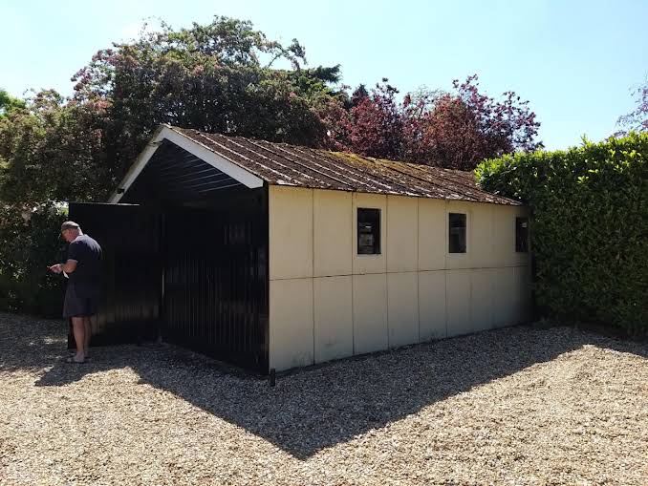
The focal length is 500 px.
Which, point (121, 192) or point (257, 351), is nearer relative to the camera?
point (257, 351)

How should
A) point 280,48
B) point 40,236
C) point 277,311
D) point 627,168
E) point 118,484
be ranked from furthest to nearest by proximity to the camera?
1. point 280,48
2. point 40,236
3. point 627,168
4. point 277,311
5. point 118,484

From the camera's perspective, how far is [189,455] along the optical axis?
4352mm

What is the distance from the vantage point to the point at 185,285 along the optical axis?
861 cm

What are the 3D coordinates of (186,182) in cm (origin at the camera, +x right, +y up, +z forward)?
(-228, 100, 838)

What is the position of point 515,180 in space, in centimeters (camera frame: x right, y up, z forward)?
(407, 132, 1067)

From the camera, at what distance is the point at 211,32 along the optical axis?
16.9 m

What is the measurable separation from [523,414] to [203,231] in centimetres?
533

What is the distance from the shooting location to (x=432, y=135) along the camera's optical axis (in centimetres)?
1898

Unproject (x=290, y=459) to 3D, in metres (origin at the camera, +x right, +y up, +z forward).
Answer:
(-0.29, -1.84, 4.26)

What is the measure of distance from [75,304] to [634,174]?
9620 mm

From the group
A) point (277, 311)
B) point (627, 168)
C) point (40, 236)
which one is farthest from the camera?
point (40, 236)

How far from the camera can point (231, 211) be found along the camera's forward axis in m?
7.41

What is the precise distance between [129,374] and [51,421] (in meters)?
1.85

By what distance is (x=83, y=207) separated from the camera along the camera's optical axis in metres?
8.50

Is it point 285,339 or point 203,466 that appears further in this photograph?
point 285,339

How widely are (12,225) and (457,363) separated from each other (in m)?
11.1

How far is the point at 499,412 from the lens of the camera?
536cm

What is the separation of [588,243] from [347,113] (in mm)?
12899

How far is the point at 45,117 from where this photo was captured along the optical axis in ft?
38.0

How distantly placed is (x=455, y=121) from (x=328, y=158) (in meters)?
10.9

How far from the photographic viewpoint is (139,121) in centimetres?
1284

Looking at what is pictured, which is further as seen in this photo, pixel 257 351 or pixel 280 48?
pixel 280 48
